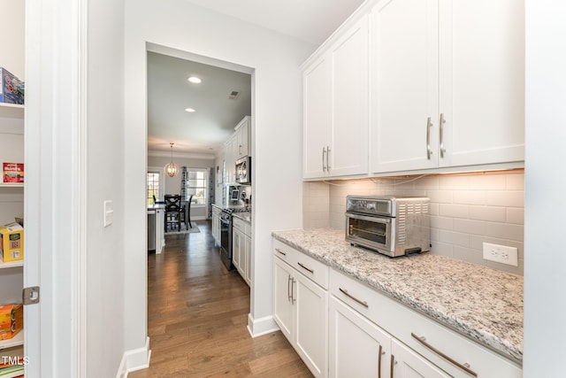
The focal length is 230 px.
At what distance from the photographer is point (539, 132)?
1.57 feet

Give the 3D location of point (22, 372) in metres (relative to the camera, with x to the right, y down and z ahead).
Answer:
(-1.14, 0.80, 0.99)

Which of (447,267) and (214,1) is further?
(214,1)

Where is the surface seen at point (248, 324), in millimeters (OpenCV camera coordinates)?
(-332, 1285, 2139)

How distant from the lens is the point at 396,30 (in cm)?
126

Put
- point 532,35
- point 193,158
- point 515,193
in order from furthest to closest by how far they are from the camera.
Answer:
point 193,158
point 515,193
point 532,35

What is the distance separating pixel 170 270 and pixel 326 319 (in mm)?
3042

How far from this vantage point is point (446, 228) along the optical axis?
4.44ft

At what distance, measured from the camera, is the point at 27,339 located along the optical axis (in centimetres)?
79

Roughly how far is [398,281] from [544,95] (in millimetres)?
769

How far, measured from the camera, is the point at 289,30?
2107mm

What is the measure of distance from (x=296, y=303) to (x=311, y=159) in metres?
1.20

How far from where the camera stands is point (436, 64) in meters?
1.08

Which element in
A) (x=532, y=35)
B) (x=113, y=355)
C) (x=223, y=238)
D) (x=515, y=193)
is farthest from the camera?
(x=223, y=238)

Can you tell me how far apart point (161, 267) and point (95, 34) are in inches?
136

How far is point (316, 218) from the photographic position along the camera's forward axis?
2.27 metres

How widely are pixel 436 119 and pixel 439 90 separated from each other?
13cm

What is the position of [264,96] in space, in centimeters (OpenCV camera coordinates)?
(-17, -85, 207)

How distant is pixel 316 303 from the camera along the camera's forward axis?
1.43 meters

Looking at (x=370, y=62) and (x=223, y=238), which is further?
(x=223, y=238)

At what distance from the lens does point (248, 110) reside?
162 inches

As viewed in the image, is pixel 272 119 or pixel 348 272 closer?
pixel 348 272

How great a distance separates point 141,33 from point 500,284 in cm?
259
